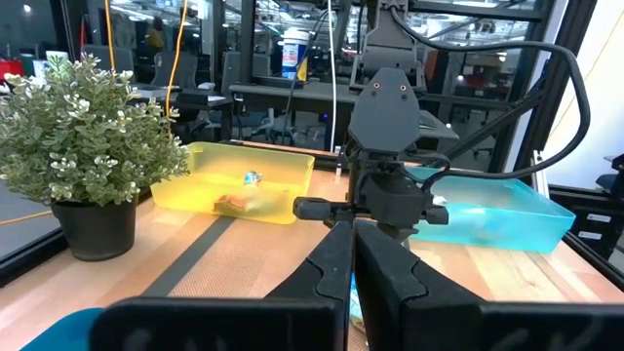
Prompt: At what distance from the camera does point column 234, row 283 appear?
Response: It's about 35.3 cm away.

Prompt: At what distance from the camera does point column 563, row 253 appear?
Response: It's about 49.2 cm away.

Prompt: At what distance from the camera does point column 443, row 74 appear?
Response: It's about 295.2 cm away.

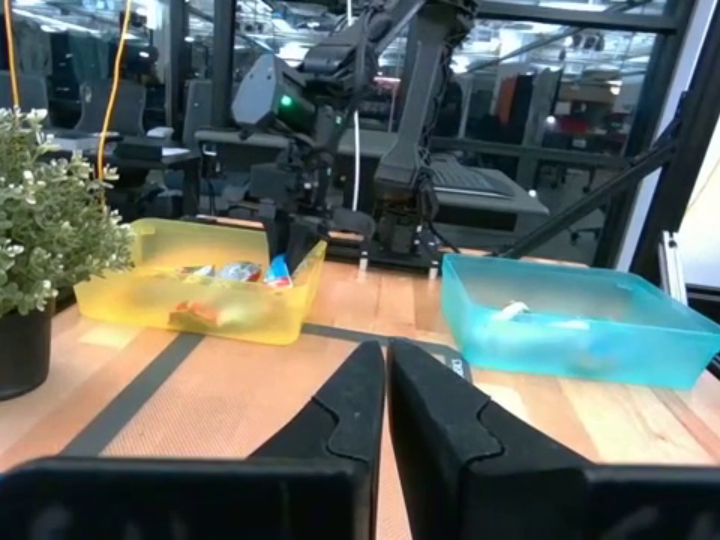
Prompt: At what distance from the camera does point column 383, row 476 appear?
Response: It's about 32.7 cm away.

Prompt: At what distance from the camera does point column 450, row 227 appear?
Response: It's about 107.0 cm away.

Prompt: At what distance from the camera does point column 582, row 147 appear?
Response: It's about 319.6 cm away.

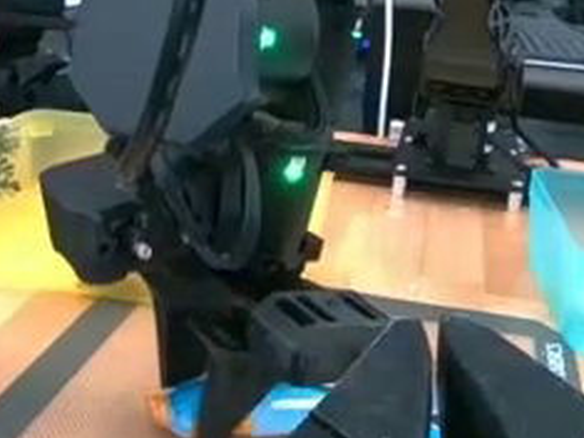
Prompt: At what distance from the camera does point column 301, row 307 appear?
Response: It's about 29.8 cm away.

Prompt: At what distance from the camera does point column 478, row 382 appear?
Response: It's about 8.2 cm away.

Prompt: At what distance from the camera does point column 257, row 289 appear?
Response: It's about 33.0 cm away.

